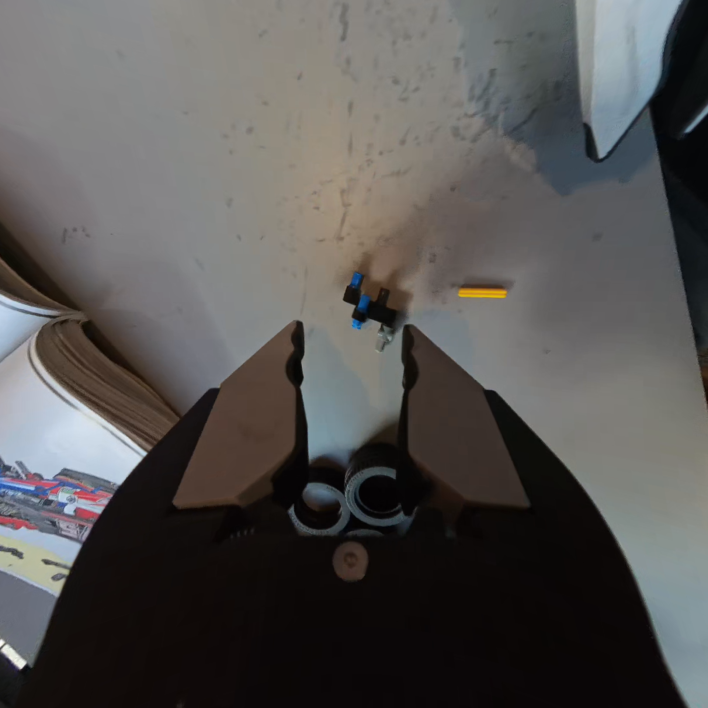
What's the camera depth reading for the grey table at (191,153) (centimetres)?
14.8 cm

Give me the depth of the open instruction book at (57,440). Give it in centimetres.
15.8 cm

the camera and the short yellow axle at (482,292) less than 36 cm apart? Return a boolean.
True

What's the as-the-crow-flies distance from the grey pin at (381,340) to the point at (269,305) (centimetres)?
6.6 cm

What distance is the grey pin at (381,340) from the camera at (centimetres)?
16.3 cm

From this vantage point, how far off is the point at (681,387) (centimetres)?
16.2 cm

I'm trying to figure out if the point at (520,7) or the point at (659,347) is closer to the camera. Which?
The point at (520,7)

